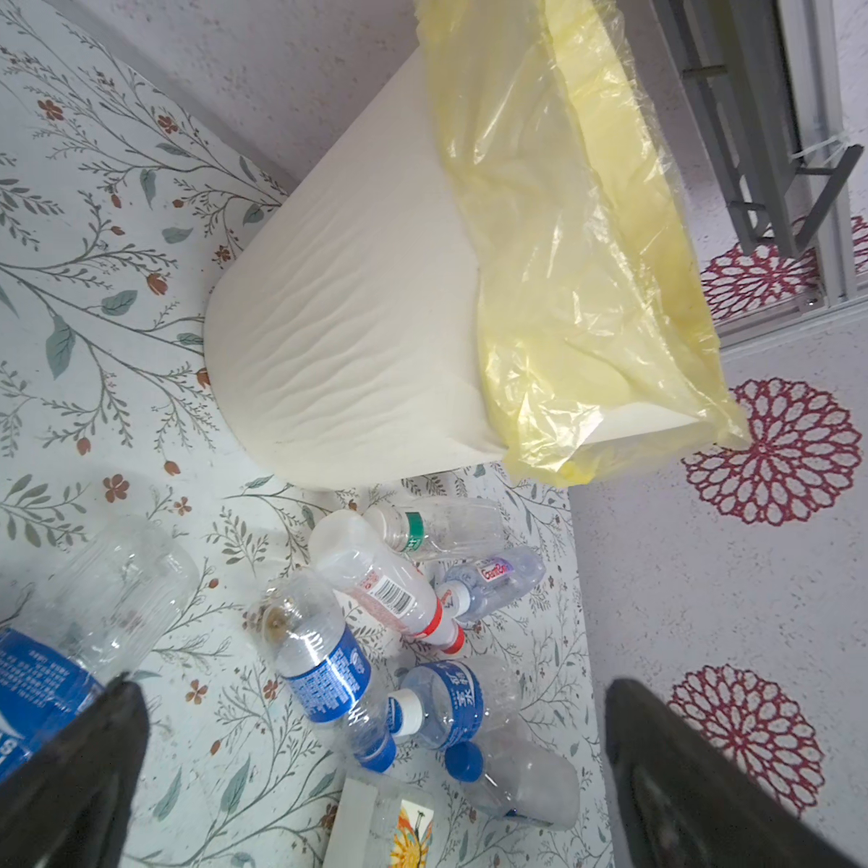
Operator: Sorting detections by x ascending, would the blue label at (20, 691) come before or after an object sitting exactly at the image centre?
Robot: before
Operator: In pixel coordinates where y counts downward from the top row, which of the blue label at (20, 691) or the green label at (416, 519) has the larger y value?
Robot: the blue label
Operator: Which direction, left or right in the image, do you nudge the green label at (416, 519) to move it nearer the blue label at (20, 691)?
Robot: left
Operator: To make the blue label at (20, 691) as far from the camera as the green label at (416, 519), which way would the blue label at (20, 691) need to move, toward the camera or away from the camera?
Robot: away from the camera
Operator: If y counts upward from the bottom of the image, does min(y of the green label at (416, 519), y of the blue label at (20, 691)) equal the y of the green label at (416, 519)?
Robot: no
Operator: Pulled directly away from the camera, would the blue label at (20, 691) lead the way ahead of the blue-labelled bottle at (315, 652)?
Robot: no
